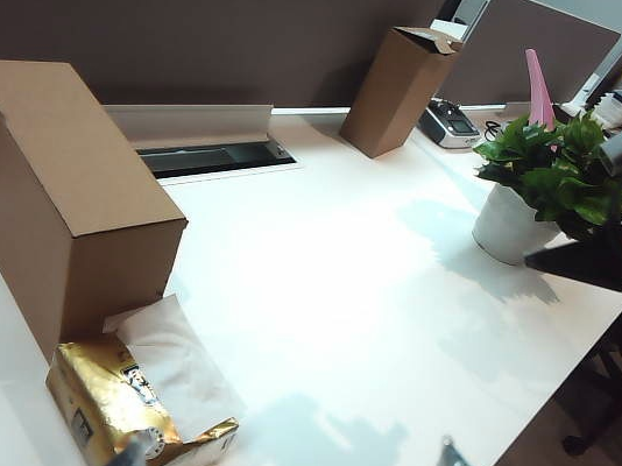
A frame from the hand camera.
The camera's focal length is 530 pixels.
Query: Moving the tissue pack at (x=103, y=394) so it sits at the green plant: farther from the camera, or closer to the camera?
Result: Farther
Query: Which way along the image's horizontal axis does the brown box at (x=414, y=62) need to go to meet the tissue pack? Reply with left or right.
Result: Left
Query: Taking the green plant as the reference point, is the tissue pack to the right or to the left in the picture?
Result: Left
